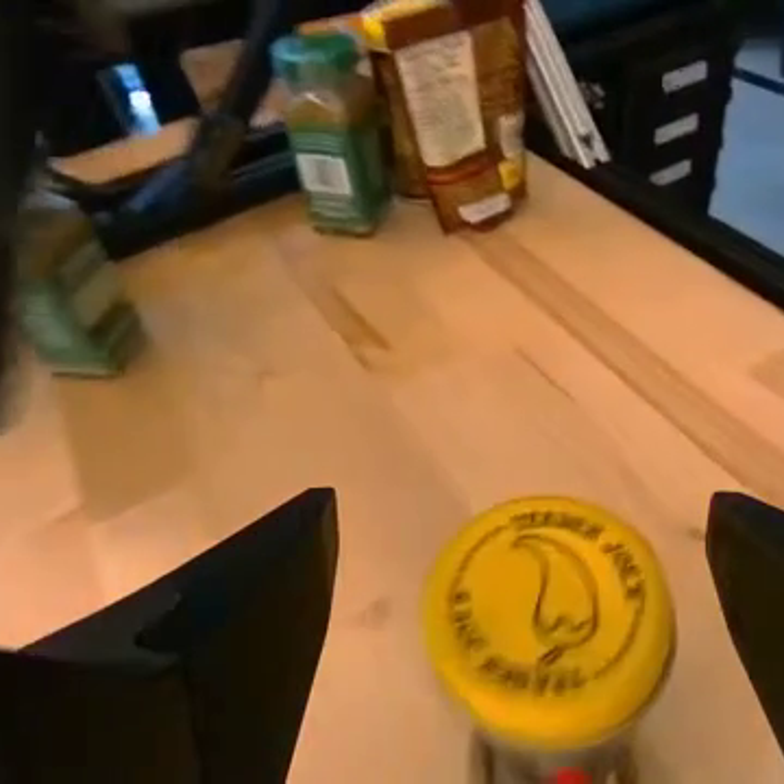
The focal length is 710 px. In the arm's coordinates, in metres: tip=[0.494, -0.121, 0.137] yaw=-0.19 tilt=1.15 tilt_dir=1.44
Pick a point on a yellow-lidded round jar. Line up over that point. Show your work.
Yellow-lidded round jar: at (549, 621)
Going straight down, the gripper lands at: (520, 621)
Error right in the picture ≈ 0.005 m
Error up in the picture ≈ -0.001 m
Picture right, in the arm's axes = (cos(yaw), sin(yaw)) = (cos(-0.19), sin(-0.19)) = (0.982, -0.189)
Picture up, in the arm's axes = (-sin(yaw), cos(yaw)) = (0.189, 0.982)
Move = error right * picture right + error up * picture up = 0.005 * (0.982, -0.189) + (-0.001) * (0.189, 0.982) = (0.005, -0.002) m
Goal = tip + move = (0.494, -0.121) + (0.005, -0.002) = (0.499, -0.123) m
Length of the move = sqrt(0.005^2 + (-0.002)^2) = 0.005 m
Already lined up (within 0.02 m)? 0.005 < 0.02, so yes
